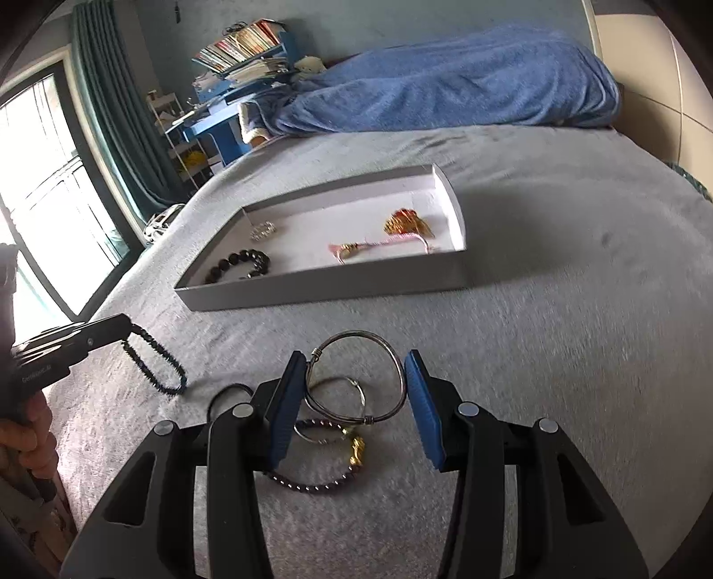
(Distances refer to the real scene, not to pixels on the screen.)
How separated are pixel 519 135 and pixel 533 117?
0.642 ft

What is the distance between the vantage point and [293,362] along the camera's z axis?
10.9cm

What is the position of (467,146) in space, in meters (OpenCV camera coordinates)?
(0.223, -0.284, 0.448)

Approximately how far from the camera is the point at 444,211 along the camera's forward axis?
0.278 m

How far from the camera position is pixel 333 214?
344 millimetres

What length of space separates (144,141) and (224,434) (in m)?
2.228

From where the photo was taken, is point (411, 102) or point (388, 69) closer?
point (411, 102)

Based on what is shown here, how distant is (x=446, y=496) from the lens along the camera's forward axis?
0.333ft

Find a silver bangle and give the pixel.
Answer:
[357, 379]

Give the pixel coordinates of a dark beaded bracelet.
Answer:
(154, 361)

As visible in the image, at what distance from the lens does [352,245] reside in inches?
10.46

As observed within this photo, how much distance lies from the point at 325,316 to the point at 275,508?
0.146 m

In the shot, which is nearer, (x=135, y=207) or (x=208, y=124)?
(x=208, y=124)

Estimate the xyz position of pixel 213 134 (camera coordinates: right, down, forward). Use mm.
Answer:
(-951, -1078, 1470)

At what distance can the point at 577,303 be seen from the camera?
15.5cm

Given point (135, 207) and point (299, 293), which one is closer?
point (299, 293)

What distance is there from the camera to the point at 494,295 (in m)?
0.186

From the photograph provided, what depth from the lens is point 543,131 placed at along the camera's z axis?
0.498 m

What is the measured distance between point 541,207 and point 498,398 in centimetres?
24.3
